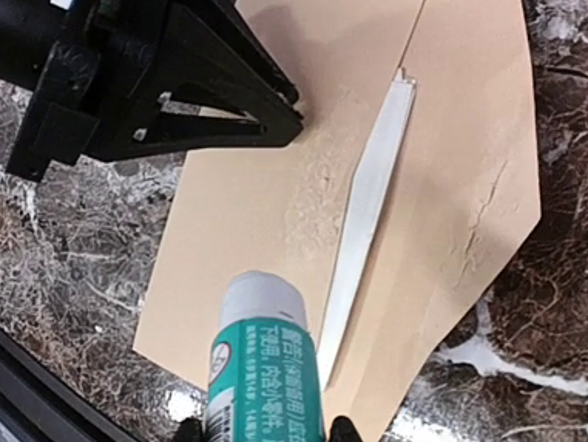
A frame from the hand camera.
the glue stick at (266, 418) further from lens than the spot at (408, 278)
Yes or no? No
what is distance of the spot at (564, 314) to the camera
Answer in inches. Approximately 7.1 inches
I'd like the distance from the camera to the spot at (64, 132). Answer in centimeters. Approximately 14.4 centimeters
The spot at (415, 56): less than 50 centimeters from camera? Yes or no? Yes
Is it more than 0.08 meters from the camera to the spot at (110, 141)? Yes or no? Yes
